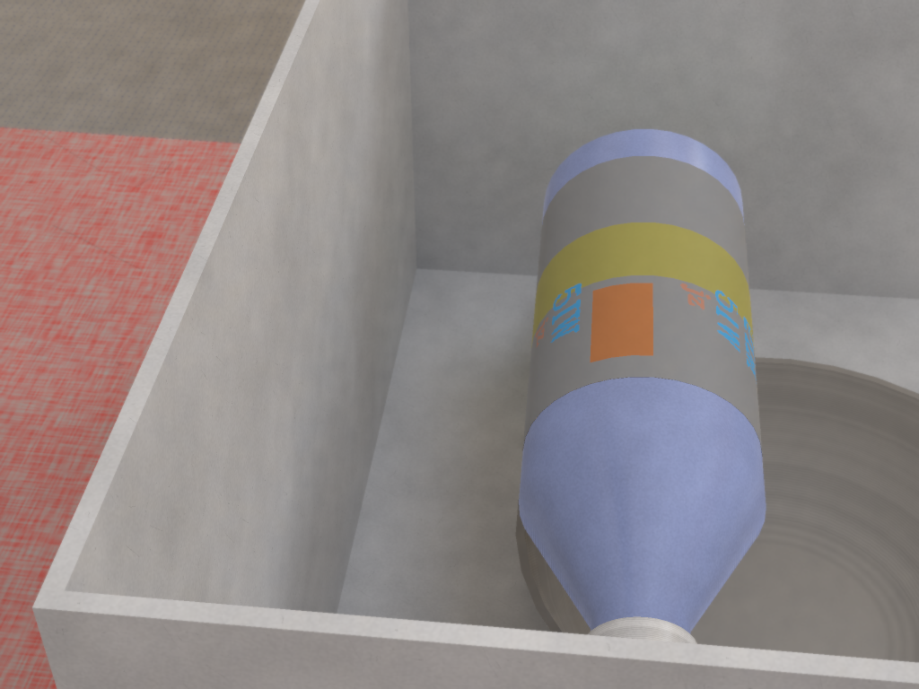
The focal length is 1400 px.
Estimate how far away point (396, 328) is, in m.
0.615
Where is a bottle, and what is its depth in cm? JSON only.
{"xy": [643, 386], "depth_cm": 38.2}
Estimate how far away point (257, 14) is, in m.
2.677
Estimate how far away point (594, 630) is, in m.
0.357
